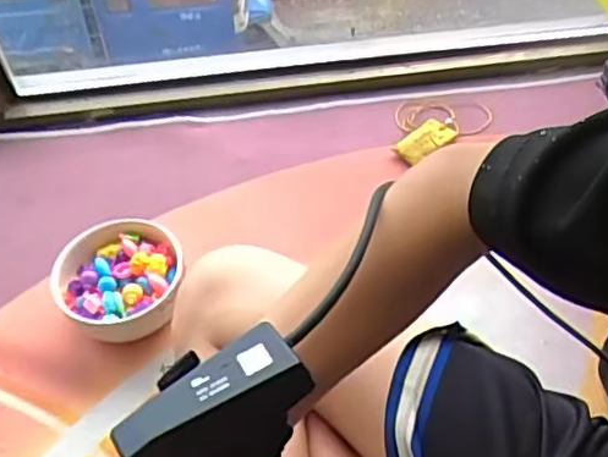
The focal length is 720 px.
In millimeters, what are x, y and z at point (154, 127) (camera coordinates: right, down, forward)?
(-160, -110, 789)

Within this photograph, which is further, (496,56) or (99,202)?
(496,56)

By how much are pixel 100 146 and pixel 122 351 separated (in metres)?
0.26

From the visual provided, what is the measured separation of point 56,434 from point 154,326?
4.15 inches

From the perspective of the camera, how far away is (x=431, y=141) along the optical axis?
742 mm

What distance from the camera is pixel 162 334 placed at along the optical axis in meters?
0.60

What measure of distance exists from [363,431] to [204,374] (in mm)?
262

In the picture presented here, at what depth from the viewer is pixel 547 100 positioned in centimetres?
79.5

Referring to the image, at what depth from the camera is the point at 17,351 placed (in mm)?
624

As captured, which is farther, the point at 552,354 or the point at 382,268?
the point at 552,354

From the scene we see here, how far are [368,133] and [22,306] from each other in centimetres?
37.5

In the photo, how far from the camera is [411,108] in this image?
78.5 centimetres

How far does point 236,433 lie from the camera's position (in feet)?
0.90

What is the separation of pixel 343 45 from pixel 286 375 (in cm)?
59.9

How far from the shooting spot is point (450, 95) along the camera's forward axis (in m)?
0.80

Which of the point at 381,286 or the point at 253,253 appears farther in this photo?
the point at 253,253

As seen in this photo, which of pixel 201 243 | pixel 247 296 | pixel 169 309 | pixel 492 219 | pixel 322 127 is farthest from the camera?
pixel 322 127

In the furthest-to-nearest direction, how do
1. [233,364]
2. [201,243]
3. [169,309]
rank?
[201,243], [169,309], [233,364]

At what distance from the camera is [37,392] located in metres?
0.60

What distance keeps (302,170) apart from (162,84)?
0.20m

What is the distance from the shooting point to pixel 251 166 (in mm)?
758

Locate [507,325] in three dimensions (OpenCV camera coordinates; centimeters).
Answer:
(17.4, 8.3, 60.5)

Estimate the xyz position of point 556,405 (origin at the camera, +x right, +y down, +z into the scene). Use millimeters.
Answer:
(163, 114, 456)
